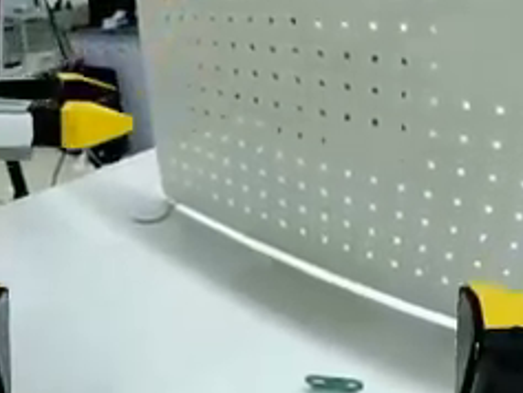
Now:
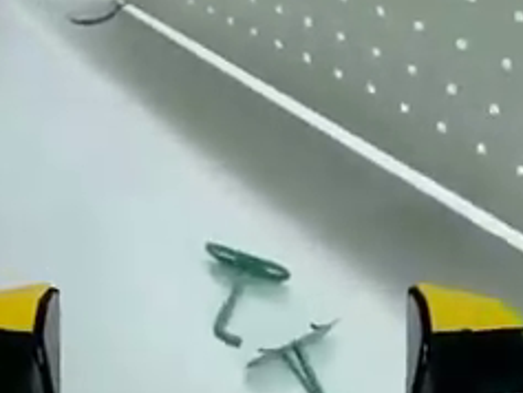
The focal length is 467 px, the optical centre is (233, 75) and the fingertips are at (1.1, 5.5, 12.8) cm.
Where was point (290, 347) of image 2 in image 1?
out of view
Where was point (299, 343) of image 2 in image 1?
out of view
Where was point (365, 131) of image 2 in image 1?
[397, 291]
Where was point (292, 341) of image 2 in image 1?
out of view
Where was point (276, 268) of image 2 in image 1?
[353, 382]
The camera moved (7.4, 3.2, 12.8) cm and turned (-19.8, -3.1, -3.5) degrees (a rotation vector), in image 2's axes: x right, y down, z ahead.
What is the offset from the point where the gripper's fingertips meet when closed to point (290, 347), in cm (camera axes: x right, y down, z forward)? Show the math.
In image 1: out of view, so can't triangulate
Depth ≈ 17.7 cm
Right of the camera ≈ 2.5 cm
Down from the camera ≈ 11.8 cm
Offset = (right, down, depth) − fingertips = (2.5, 11.8, 17.7) − (1.1, 5.5, 12.8) = (1.4, 6.3, 4.9) cm
Would the fingertips close on that exact spot? no
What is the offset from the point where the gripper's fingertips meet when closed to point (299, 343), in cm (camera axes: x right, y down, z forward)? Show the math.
In image 1: out of view, so can't triangulate
Depth ≈ 17.5 cm
Right of the camera ≈ 2.8 cm
Down from the camera ≈ 11.5 cm
Offset = (right, down, depth) − fingertips = (2.8, 11.5, 17.5) − (1.1, 5.5, 12.8) = (1.7, 6.0, 4.7) cm
Would the fingertips close on that exact spot? no
